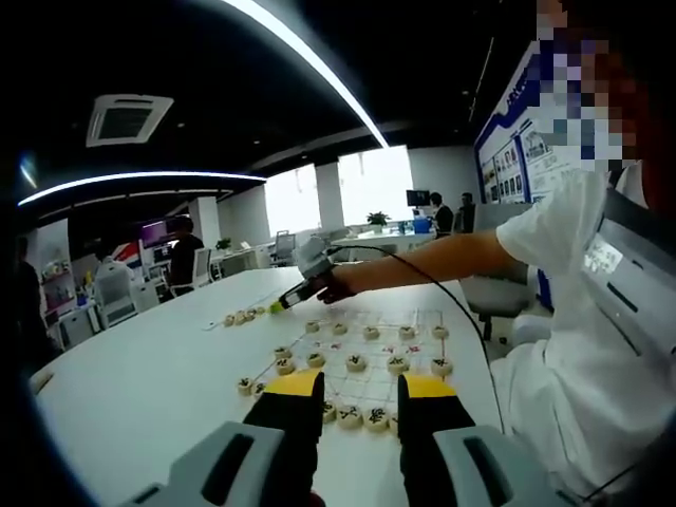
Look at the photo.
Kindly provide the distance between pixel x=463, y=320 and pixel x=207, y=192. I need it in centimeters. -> 702.6cm.
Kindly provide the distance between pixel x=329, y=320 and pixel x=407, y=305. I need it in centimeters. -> 17.4cm.
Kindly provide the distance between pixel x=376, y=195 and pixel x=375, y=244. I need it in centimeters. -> 270.8cm.
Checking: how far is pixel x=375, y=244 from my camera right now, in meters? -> 2.450m.
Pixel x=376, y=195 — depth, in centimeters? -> 474.8cm.
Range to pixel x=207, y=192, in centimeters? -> 518.6cm.
